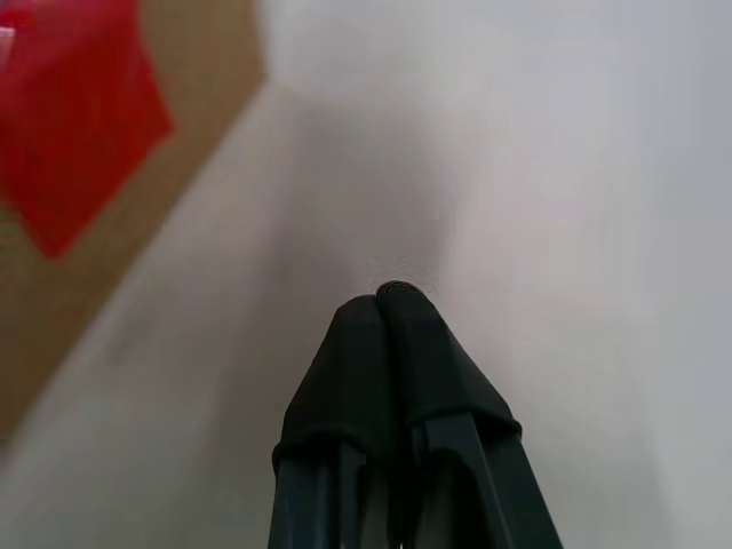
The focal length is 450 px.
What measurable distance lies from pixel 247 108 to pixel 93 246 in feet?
0.22

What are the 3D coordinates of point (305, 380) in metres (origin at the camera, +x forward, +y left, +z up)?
(0.068, 0.008, -0.016)

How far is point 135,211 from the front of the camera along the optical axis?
11.6 cm

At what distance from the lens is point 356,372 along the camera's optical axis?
0.213 feet

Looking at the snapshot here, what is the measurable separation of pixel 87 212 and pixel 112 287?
23 mm

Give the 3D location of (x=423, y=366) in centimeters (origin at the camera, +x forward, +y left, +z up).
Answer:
(6.5, -1.0, -1.4)

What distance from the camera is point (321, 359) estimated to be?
70 mm

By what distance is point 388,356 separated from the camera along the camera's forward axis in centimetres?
7.1

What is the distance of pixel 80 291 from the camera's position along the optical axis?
0.347ft

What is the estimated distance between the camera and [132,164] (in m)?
0.11

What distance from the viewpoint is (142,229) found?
0.394ft

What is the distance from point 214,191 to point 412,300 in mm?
82

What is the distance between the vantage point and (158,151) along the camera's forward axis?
11.6 cm

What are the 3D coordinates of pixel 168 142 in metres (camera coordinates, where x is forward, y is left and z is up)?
(0.119, 0.049, 0.034)

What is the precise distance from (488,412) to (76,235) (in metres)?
0.09

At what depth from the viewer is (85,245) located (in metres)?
0.10
